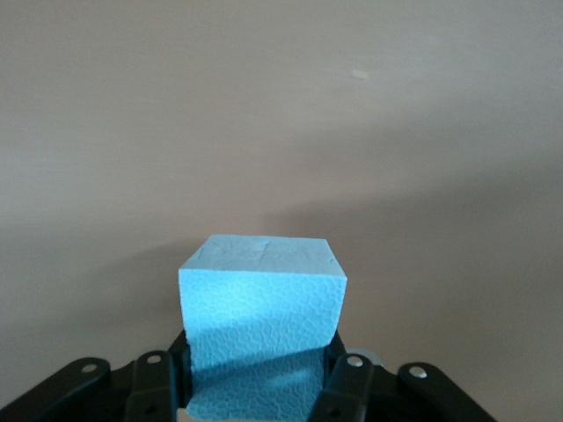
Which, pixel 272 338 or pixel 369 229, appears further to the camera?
pixel 369 229

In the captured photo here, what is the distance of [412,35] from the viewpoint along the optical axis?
245 mm

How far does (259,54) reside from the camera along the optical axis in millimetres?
231

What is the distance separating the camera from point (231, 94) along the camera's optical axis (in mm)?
232

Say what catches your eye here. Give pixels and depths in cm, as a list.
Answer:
- blue block (261,308): 11.3 cm

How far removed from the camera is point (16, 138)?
21.7cm

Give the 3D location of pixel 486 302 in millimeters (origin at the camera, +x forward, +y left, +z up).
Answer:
(289, -172, -75)

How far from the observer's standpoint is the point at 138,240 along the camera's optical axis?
0.238 m

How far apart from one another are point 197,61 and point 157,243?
128mm

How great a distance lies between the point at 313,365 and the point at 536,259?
26.7 centimetres

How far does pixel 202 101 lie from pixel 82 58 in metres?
0.079

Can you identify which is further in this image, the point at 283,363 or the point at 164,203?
the point at 164,203

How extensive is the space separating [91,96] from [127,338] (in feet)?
0.559

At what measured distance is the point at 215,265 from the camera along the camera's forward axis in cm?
11.2

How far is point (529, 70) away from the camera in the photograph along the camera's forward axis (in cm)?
26.3

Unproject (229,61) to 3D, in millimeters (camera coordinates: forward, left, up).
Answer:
(228, 37, 104)

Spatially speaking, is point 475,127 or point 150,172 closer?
point 150,172

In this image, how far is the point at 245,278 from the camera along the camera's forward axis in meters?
0.110
